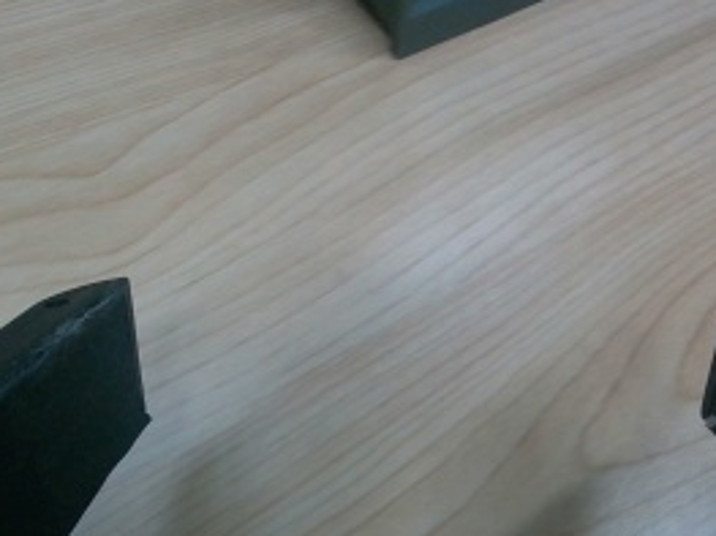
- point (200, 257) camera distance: 5in
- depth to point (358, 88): 7in
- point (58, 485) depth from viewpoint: 3in
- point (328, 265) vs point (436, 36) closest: Point (328, 265)
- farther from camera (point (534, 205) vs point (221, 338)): Point (534, 205)
